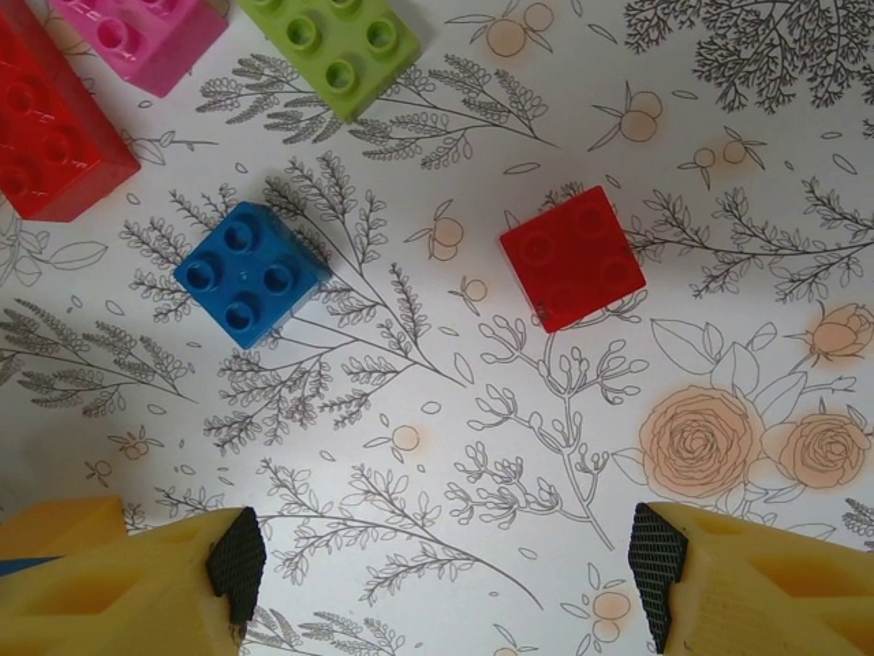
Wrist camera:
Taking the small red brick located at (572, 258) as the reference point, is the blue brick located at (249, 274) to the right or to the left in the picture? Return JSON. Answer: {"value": "left"}
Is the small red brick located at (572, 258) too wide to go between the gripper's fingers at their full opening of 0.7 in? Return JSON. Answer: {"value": true}
